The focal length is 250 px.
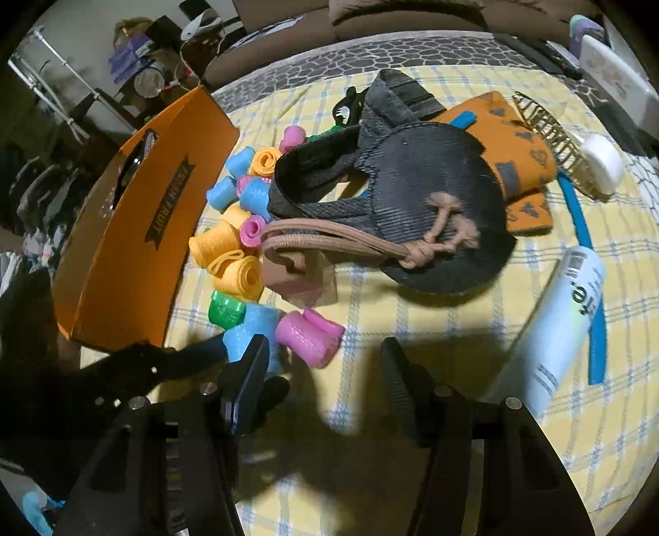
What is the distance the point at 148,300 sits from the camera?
6.94 inches

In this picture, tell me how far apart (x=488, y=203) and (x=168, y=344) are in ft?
0.821

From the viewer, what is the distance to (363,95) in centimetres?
18.9

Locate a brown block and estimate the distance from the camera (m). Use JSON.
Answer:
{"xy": [297, 280], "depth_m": 0.121}

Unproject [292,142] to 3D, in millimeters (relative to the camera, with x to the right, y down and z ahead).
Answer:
(-29, -122, 212)

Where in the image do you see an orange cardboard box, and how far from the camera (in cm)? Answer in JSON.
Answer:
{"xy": [136, 231], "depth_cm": 16.2}

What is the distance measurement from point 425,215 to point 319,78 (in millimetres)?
327

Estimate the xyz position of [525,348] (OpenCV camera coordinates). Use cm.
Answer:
(9.2, 3.4, 8.5)

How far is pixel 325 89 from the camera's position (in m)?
0.265

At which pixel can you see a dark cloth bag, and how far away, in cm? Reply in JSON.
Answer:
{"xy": [416, 194], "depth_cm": 10.3}

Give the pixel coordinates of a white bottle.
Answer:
(564,313)

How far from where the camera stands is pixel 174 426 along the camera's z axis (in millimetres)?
57

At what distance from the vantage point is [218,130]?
0.810ft

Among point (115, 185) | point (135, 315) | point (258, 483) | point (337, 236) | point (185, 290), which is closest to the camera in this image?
point (337, 236)

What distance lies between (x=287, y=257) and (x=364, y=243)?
42 millimetres

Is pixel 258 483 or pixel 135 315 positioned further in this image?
pixel 135 315

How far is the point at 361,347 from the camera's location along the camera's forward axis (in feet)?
0.450

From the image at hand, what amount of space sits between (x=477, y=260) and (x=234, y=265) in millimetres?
140

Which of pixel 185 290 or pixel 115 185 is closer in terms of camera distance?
pixel 185 290

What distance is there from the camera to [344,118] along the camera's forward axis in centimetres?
20.2

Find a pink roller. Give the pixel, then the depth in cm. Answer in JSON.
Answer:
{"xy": [307, 330], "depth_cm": 13.8}

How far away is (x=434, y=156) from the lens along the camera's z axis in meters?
0.101
